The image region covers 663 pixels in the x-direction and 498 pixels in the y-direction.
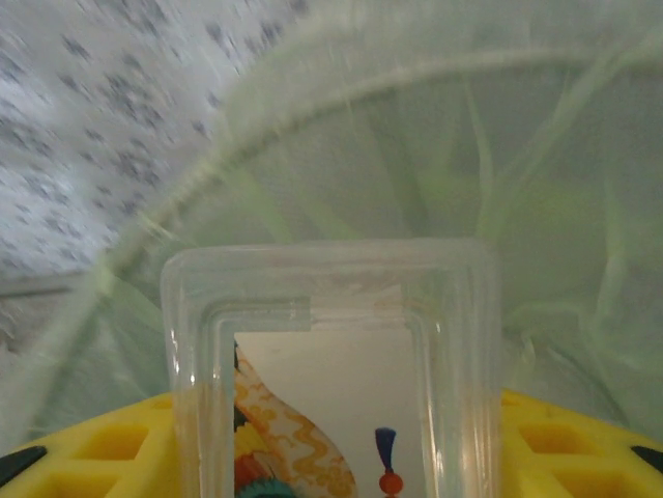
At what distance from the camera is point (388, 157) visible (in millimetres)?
160

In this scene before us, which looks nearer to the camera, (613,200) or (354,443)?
(354,443)

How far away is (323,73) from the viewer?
134mm

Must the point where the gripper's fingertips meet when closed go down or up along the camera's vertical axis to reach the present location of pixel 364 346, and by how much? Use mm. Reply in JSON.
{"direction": "up", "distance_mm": 18}

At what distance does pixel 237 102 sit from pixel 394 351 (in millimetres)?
99

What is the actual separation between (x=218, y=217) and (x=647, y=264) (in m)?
0.164

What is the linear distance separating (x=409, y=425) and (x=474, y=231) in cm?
14.0

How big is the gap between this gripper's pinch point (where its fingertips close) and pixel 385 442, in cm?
2.3

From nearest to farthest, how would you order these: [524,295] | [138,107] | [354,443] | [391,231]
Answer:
1. [354,443]
2. [391,231]
3. [524,295]
4. [138,107]

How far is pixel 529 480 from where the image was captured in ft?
0.186

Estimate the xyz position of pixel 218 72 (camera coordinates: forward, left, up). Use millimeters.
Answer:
(256, 73, 113)

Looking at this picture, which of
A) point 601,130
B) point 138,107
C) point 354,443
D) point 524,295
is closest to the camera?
point 354,443

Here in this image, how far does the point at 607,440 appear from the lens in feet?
0.209

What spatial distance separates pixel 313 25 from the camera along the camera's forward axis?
130mm

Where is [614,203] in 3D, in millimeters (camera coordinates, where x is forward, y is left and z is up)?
(140, -99, 16)

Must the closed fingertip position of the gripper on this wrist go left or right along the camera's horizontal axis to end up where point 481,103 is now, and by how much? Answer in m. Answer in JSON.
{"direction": "right", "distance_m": 0.047}

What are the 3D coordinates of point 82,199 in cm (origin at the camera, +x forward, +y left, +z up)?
(40.8, 25.5, 5.1)

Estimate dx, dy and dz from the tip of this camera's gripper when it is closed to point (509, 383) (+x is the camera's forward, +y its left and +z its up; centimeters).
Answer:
(23.3, -14.2, -7.3)

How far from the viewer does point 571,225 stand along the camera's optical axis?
163 millimetres

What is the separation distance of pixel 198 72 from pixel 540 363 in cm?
33.5

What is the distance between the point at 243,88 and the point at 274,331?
91 mm

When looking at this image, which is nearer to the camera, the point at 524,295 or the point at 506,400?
the point at 506,400

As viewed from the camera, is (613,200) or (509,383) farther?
(509,383)

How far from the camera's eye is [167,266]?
14.6 centimetres

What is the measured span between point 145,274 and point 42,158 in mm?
289

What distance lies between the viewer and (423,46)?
0.411 ft

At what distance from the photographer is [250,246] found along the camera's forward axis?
0.164 metres
